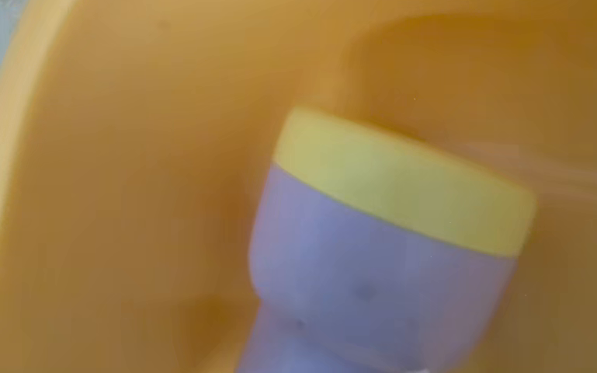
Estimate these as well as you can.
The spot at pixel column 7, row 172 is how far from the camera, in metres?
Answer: Approx. 0.075 metres
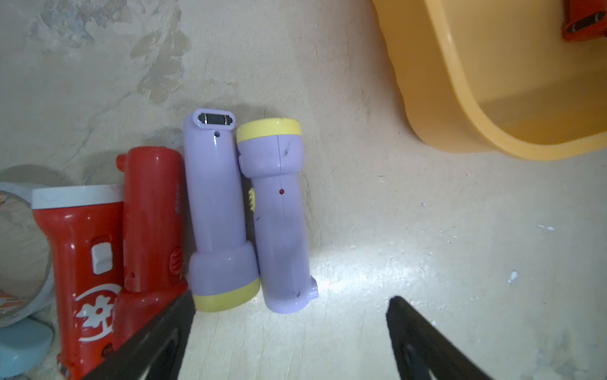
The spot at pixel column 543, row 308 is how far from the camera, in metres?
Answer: Approx. 0.195 metres
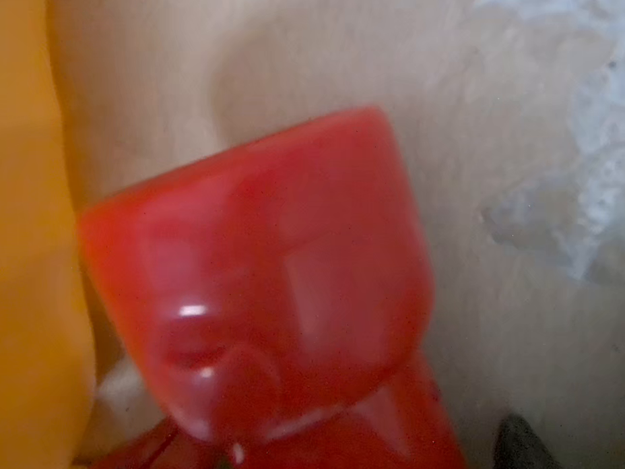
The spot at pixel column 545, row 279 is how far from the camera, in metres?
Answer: Approx. 0.083 metres
